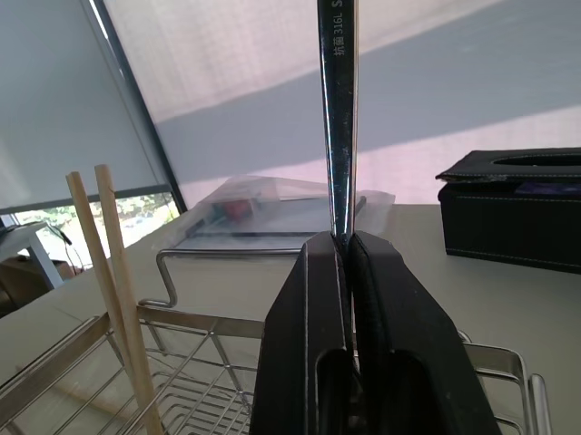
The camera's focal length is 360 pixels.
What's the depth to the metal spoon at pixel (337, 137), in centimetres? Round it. 10 cm
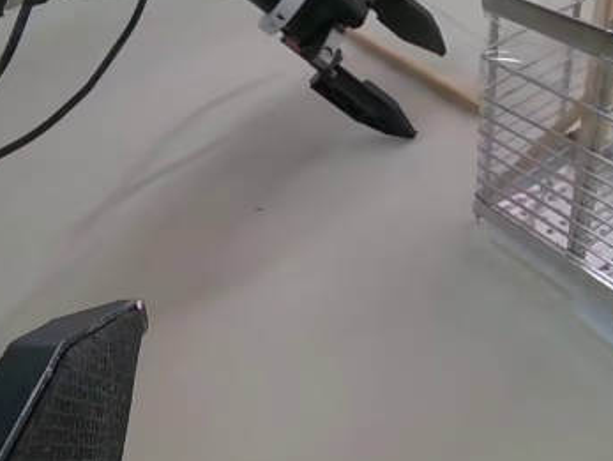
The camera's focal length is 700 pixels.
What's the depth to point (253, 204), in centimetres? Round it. 42 cm
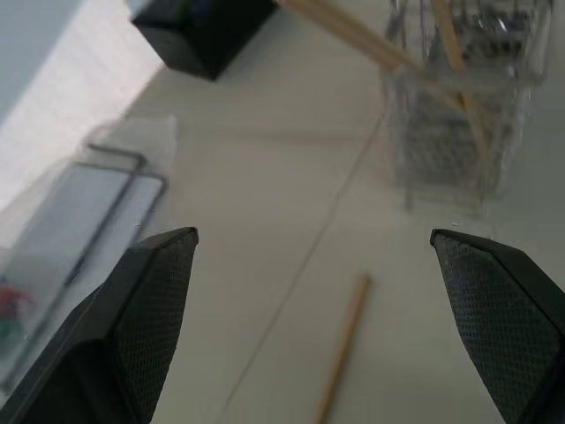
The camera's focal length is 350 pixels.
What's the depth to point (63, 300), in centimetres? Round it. 40 cm
